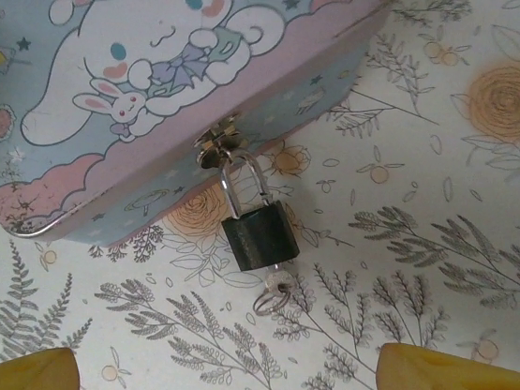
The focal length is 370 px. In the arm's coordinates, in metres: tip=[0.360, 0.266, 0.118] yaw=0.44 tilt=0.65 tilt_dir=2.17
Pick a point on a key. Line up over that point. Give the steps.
Key: pixel (274, 298)
Spot straight below the gripper: (249, 331)
Gap right in the picture ≈ 0.013 m
Gap up in the picture ≈ 0.016 m
Picture right, in the arm's axes = (cos(yaw), sin(yaw)) = (cos(0.44), sin(0.44)) = (0.905, 0.426)
Picture up, in the arm's axes = (-sin(yaw), cos(yaw)) = (-0.426, 0.905)
Move = gap right × picture right + gap up × picture up = 0.013 × (0.905, 0.426) + 0.016 × (-0.426, 0.905) = (0.005, 0.020) m
New position = tip + move = (0.360, 0.266) + (0.005, 0.020) = (0.365, 0.286) m
Length of the move = √(0.005² + 0.020²) = 0.021 m
Lined up before moving (within 0.02 m)? 0.021 ≥ 0.02, so no
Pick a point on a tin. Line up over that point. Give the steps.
Tin: pixel (108, 94)
Spot straight below the gripper: (249, 331)
Gap right in the picture ≈ -0.046 m
Gap up in the picture ≈ 0.092 m
Picture right, in the arm's axes = (cos(yaw), sin(yaw)) = (cos(0.44), sin(0.44)) = (0.905, 0.426)
Picture up, in the arm's axes = (-sin(yaw), cos(yaw)) = (-0.426, 0.905)
Move = gap right × picture right + gap up × picture up = -0.046 × (0.905, 0.426) + 0.092 × (-0.426, 0.905) = (-0.081, 0.064) m
New position = tip + move = (0.360, 0.266) + (-0.081, 0.064) = (0.279, 0.330) m
Length of the move = √((-0.081)² + 0.064²) = 0.103 m
Lined up before moving (within 0.02 m)? 0.103 ≥ 0.02, so no
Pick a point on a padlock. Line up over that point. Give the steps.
Padlock: pixel (260, 239)
Spot straight below the gripper: (249, 331)
Gap right in the picture ≈ 0.007 m
Gap up in the picture ≈ 0.044 m
Picture right, in the arm's axes = (cos(yaw), sin(yaw)) = (cos(0.44), sin(0.44)) = (0.905, 0.426)
Picture up, in the arm's axes = (-sin(yaw), cos(yaw)) = (-0.426, 0.905)
Move = gap right × picture right + gap up × picture up = 0.007 × (0.905, 0.426) + 0.044 × (-0.426, 0.905) = (-0.012, 0.043) m
New position = tip + move = (0.360, 0.266) + (-0.012, 0.043) = (0.348, 0.309) m
Length of the move = √((-0.012)² + 0.043²) = 0.045 m
Lined up before moving (within 0.02 m)? 0.045 ≥ 0.02, so no
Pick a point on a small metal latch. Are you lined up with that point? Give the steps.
Small metal latch: pixel (218, 141)
Spot straight below the gripper: (249, 331)
Gap right in the picture ≈ -0.007 m
Gap up in the picture ≈ 0.079 m
Picture right, in the arm's axes = (cos(yaw), sin(yaw)) = (cos(0.44), sin(0.44)) = (0.905, 0.426)
Picture up, in the arm's axes = (-sin(yaw), cos(yaw)) = (-0.426, 0.905)
Move = gap right × picture right + gap up × picture up = -0.007 × (0.905, 0.426) + 0.079 × (-0.426, 0.905) = (-0.040, 0.069) m
New position = tip + move = (0.360, 0.266) + (-0.040, 0.069) = (0.320, 0.335) m
Length of the move = √((-0.040)² + 0.069²) = 0.080 m
Lined up (within 0.02 m)? 0.080 ≥ 0.02, so no
